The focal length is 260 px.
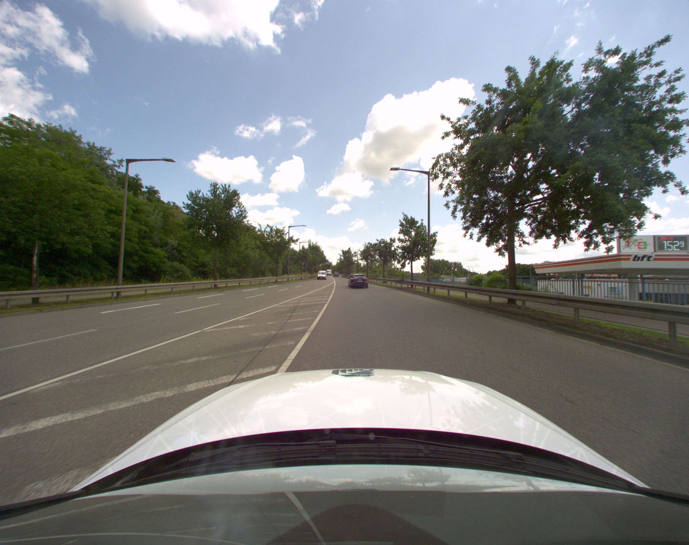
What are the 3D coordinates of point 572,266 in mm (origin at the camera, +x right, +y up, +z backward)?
(16479, 311, -18985)

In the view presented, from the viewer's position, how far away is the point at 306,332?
6.78 metres

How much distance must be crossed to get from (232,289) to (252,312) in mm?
15356

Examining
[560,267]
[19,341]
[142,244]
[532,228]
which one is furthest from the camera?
[142,244]

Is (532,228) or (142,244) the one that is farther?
(142,244)

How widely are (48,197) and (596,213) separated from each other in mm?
22297

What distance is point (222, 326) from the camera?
25.2ft

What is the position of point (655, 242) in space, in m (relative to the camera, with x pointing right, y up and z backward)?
(17.74, 1.61, -14.95)

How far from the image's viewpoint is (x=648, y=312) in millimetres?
5044

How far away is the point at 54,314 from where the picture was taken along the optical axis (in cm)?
1074

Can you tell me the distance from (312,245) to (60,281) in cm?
5404

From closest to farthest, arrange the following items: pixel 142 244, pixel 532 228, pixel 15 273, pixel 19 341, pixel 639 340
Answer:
pixel 639 340 → pixel 19 341 → pixel 532 228 → pixel 15 273 → pixel 142 244

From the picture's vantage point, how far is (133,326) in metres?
8.07

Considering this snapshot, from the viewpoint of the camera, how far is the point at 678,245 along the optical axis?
1473cm

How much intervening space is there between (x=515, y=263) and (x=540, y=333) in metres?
4.46

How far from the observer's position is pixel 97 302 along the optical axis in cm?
1358

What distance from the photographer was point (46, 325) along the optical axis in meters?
8.41

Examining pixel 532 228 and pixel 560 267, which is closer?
pixel 532 228

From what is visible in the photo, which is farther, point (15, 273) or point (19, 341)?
point (15, 273)

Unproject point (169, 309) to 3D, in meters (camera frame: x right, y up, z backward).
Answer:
(-8.25, -1.72, -11.85)

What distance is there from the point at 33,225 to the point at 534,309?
2111cm

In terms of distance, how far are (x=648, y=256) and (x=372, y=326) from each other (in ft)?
59.1

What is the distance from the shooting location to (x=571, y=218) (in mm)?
10255
